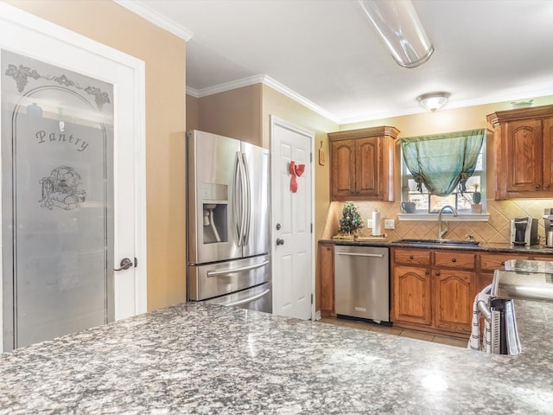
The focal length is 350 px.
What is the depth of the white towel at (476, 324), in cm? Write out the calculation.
Edges: (485, 288), (476, 350)
True size ≈ 20.3 cm
Size in pixels = sqrt((485 - 476)^2 + (350 - 288)^2) = 63 px
Depth = focal length * true size / size in pixels = 350 * 20.3 / 63 = 112.8 cm
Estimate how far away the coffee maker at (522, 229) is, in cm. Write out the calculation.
Edges: (524, 217), (524, 245)
True size ≈ 29.6 cm
Size in pixels = 245 - 217 = 28 px
Depth = focal length * true size / size in pixels = 350 * 29.6 / 28 = 370.0 cm
